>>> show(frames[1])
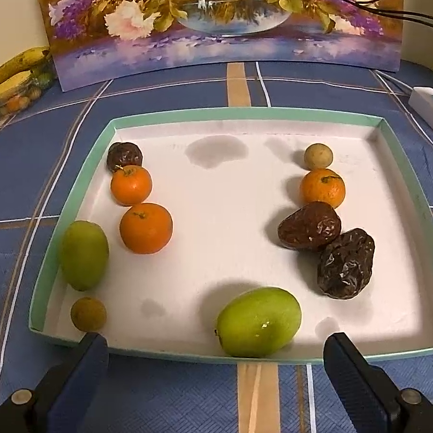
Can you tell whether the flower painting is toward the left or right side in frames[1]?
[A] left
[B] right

[A] left

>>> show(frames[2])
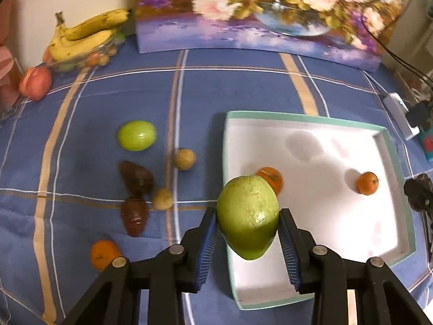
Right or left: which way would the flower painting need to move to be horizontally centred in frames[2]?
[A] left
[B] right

[A] left

